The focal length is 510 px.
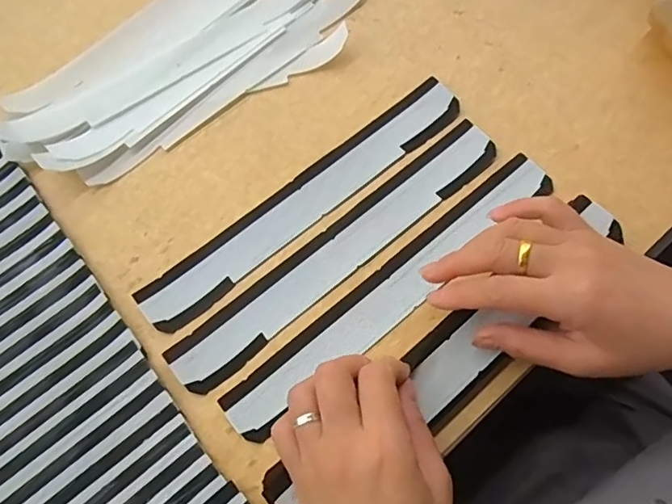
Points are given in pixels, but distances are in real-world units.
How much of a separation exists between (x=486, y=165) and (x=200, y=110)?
21.0 centimetres

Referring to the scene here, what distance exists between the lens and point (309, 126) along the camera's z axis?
14.56 inches

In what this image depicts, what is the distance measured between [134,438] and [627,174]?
0.365m

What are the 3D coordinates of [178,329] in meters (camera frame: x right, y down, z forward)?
(-0.100, 0.050, 0.325)

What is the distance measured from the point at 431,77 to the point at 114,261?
0.852 feet

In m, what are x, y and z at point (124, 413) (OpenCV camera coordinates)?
(-0.127, 0.097, 0.308)

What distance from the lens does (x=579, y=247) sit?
26.7 cm

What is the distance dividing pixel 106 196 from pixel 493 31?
31.2 centimetres

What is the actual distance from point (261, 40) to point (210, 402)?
265 mm

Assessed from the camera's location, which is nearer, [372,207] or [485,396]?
[485,396]

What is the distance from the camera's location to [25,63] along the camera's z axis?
383mm

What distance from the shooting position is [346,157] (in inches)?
14.30

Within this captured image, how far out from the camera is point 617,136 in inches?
14.21

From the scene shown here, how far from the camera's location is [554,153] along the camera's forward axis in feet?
1.178

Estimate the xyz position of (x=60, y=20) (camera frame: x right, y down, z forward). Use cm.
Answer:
(-21.5, -18.1, 39.8)

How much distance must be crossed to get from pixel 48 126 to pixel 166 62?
0.311ft

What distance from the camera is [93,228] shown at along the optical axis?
1.143ft

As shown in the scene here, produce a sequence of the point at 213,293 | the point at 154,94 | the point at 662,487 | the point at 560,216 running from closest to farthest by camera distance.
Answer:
the point at 662,487 < the point at 560,216 < the point at 213,293 < the point at 154,94

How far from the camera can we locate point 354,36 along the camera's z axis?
39.3 cm

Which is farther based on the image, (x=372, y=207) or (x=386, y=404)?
(x=372, y=207)

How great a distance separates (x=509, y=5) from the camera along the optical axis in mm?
396

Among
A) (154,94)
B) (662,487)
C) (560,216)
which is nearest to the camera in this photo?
(662,487)
